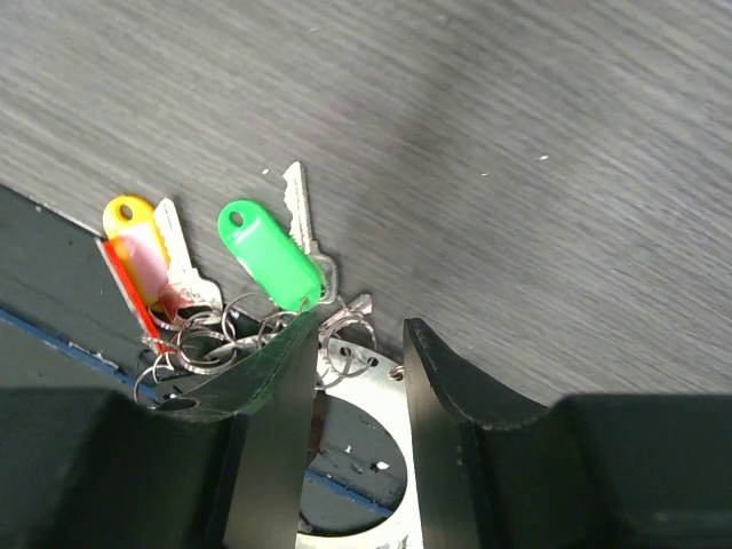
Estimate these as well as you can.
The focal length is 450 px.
[request] If I crop the image to keep only what lies right of the gripper, will the green tag near 249,233 still be in the crop?
[reply] no
[request] Which side of the photo is the green tag near 249,233 not on, right or left?
[reply] right
